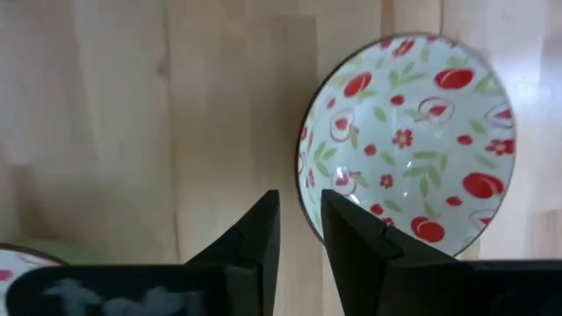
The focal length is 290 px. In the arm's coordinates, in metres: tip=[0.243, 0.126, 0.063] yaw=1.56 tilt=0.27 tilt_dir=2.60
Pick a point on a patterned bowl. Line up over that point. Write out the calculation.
Patterned bowl: at (407, 137)
Spot straight below the gripper: (280, 173)
Error right in the image ≈ 0.078 m
Error up in the image ≈ 0.023 m
Image right, in the arm's axes = (cos(yaw), sin(yaw)) = (cos(1.56), sin(1.56)) = (0.011, 1.000)
Image up, in the arm's axes = (-sin(yaw), cos(yaw)) = (-1.000, 0.011)
Move = error right × image right + error up × image up = 0.078 × (0.011, 1.000) + 0.023 × (-1.000, 0.011) = (-0.022, 0.078) m
Goal = tip + move = (0.243, 0.126) + (-0.022, 0.078) = (0.221, 0.204) m
Distance to move = √((-0.022)² + 0.078²) = 0.081 m
Lined up before the move (within 0.02 m)? 0.081 ≥ 0.02, so no
